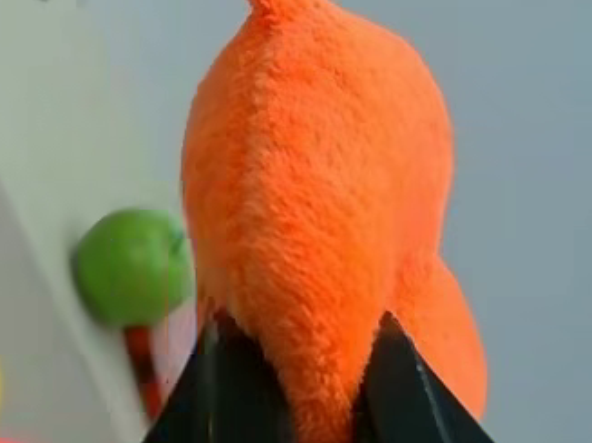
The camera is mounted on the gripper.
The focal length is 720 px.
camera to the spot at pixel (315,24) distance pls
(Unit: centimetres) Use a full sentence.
The camera sees the spot at pixel (315,24) at a depth of 9.1 centimetres.
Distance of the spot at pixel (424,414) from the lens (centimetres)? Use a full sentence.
The spot at pixel (424,414) appears at a camera distance of 6.7 centimetres.
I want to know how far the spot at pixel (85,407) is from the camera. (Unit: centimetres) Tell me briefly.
The spot at pixel (85,407) sits 37.4 centimetres from the camera.
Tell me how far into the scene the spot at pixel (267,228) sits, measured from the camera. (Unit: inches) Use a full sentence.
Along the camera's viewing axis, the spot at pixel (267,228) is 2.9 inches out.
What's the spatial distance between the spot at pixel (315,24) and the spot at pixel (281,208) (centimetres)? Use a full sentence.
The straight-line distance between the spot at pixel (315,24) and the spot at pixel (281,208) is 2.9 centimetres.
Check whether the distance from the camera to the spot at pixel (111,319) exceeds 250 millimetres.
yes
